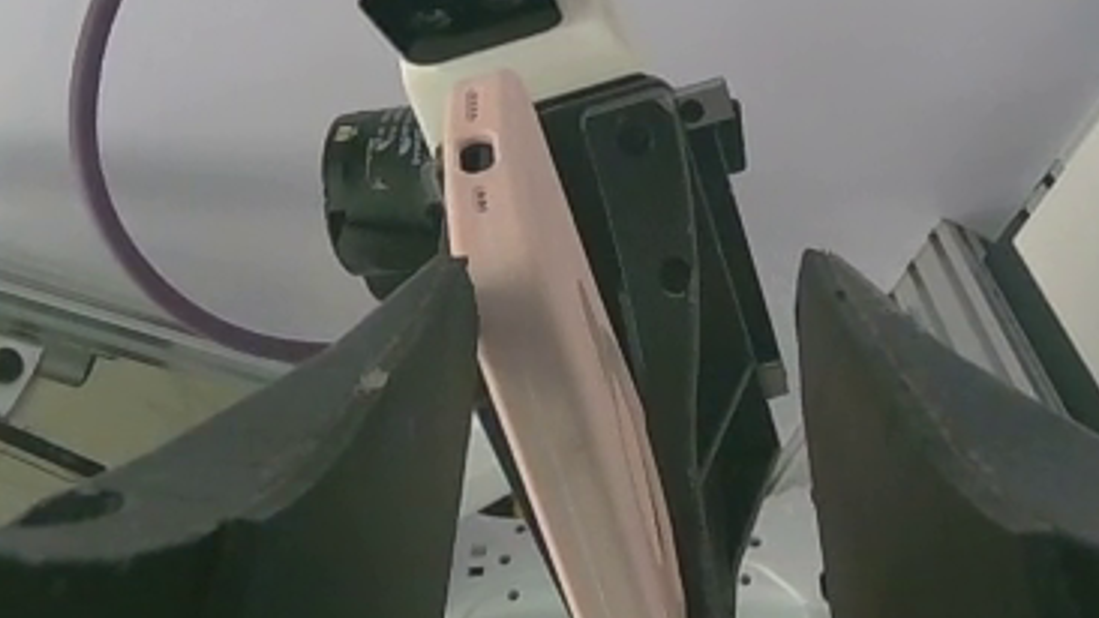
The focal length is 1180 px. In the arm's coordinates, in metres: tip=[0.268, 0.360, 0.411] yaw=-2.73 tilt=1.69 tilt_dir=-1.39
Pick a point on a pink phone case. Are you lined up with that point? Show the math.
Pink phone case: at (547, 349)
Going straight down, the gripper lands: right of the picture
Offset right in the picture ≈ -0.022 m
Offset up in the picture ≈ 0.004 m
Picture right, in the arm's axes = (cos(yaw), sin(yaw)) = (cos(-2.73), sin(-2.73)) = (-0.916, -0.400)
Picture up, in the arm's axes = (-sin(yaw), cos(yaw)) = (0.400, -0.916)
Move = offset right × picture right + offset up × picture up = -0.022 × (-0.916, -0.400) + 0.004 × (0.400, -0.916) = (0.022, 0.005) m
New position = tip + move = (0.268, 0.360) + (0.022, 0.005) = (0.290, 0.365) m
Length of the move = √(0.022² + 0.005²) = 0.023 m
Lined up (within 0.02 m)? 0.023 ≥ 0.02, so no
